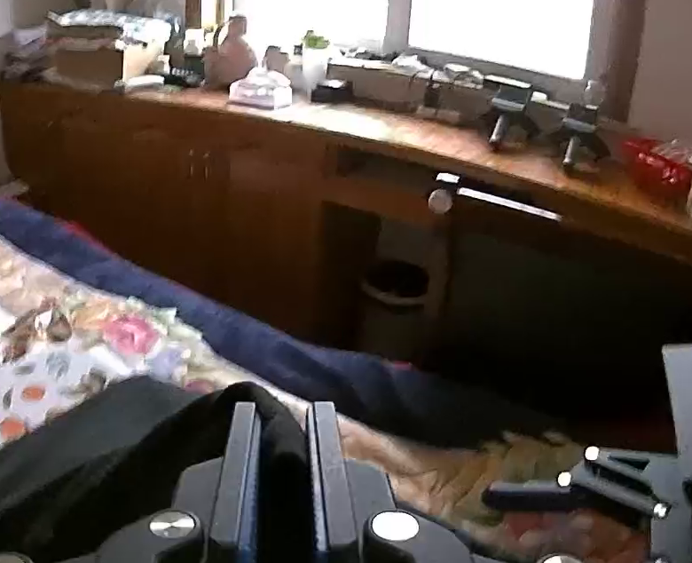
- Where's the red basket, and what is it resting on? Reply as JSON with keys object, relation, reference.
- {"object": "red basket", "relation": "on", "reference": "wooden counter"}
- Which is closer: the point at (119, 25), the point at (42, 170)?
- the point at (119, 25)
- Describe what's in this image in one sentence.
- A gripper is held over a bed with floral bedding, facing a long wooden counter with assorted items on it beneath a bright window.
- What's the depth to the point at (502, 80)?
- 1.44 metres
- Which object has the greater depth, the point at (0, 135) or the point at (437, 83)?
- the point at (0, 135)
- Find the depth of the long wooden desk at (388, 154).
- 1.25 metres
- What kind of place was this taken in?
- It looks like a bedroom in a home.
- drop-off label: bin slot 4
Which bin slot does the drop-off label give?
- bin slot 4
